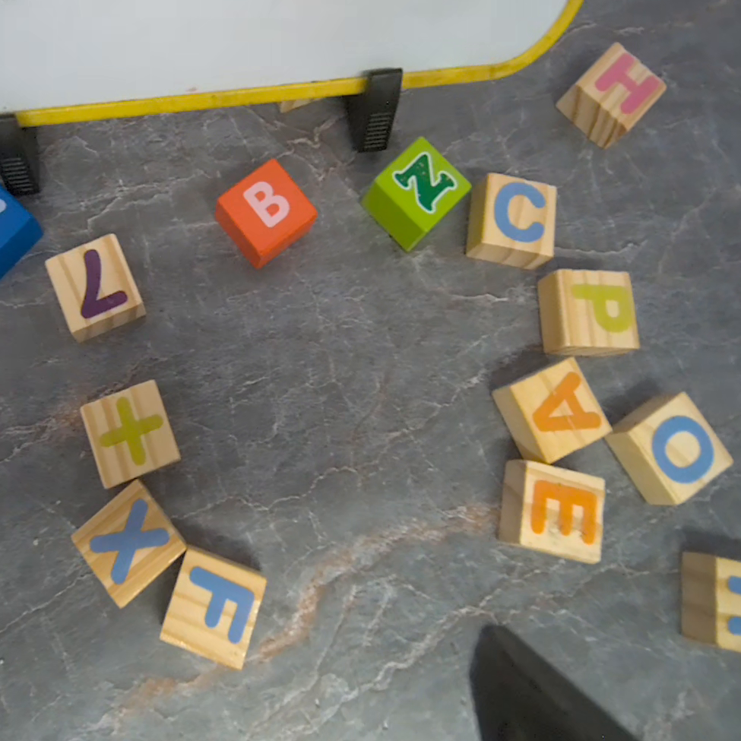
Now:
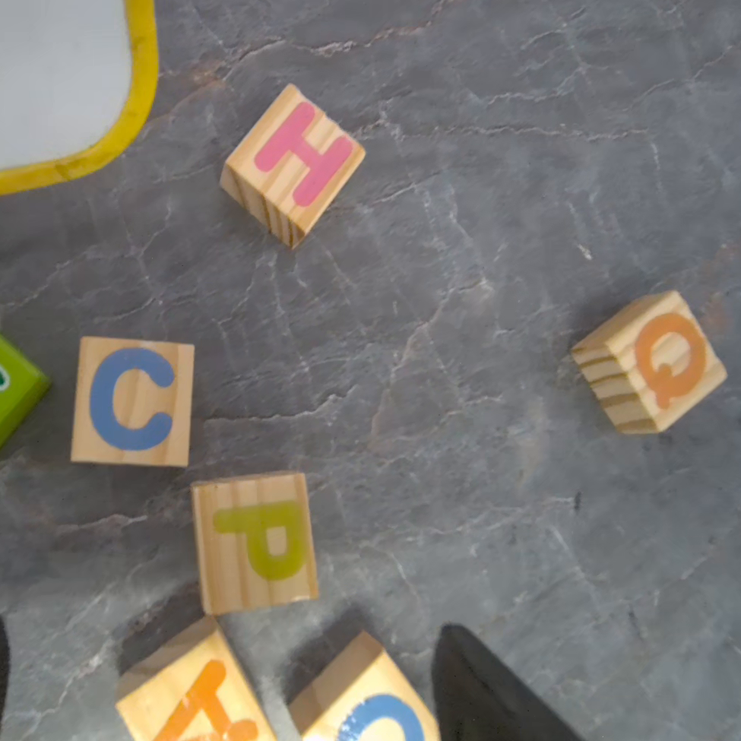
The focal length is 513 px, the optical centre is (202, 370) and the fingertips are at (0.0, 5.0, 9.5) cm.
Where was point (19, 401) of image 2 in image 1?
[460, 199]
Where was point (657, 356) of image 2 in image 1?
out of view
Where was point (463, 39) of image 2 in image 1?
[721, 31]
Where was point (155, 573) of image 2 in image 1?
[512, 334]
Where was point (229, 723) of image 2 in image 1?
[583, 412]
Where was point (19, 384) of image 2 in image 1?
[461, 188]
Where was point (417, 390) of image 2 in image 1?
[690, 249]
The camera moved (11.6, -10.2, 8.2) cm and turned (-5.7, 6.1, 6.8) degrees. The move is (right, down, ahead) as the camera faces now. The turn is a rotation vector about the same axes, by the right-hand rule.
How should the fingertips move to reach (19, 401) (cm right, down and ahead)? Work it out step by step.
Match in image 1: (460, 199)
Lens distortion: small
Corrected for the turn = (460, 199) rotated by (5.7, -6.1, -6.8) degrees = (379, 123)
Shift in x = 379 - 19 = 360 px
Pixels from centre = 379 - 202 = 177 px
Depth = (focal length × move right - pixels from centre × move ahead) / shift = (513 × 11.6 - 177 × 8.2) / 360 = (5950.8 - 1451.4) / 360 = 4499.4 / 360 = 12.5 cm
Right of the camera = (x - centre x) × depth / focal length = (19 - 202) × 12.5 / 513 = -4.5 cm
Down from the camera = (y - centre y) × depth / focal length = (401 - 370) × 12.5 / 513 = 0.8 cm
From the fingertips = (right, down, depth) - fingertips = (-4.5, 0.8, 12.5) - (0.0, 5.0, 9.5) = (-4.5, -4.2, 3.0) cm
Is that point where the fingertips would close? no
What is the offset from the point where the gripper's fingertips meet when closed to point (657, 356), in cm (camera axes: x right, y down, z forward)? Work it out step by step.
Match in image 1: out of view, so can't triangulate
Depth ≈ 15.1 cm
Right of the camera = (x - centre x) × depth / focal length = (657 - 202) × 15.1 / 513 = 13.4 cm
Down from the camera = (y - centre y) × depth / focal length = (356 - 370) × 15.1 / 513 = -0.4 cm
From the fingertips = (right, down, depth) - fingertips = (13.4, -0.4, 15.1) - (0.0, 5.0, 9.5) = (13.4, -5.4, 5.6) cm
Is that point where the fingertips would close? no
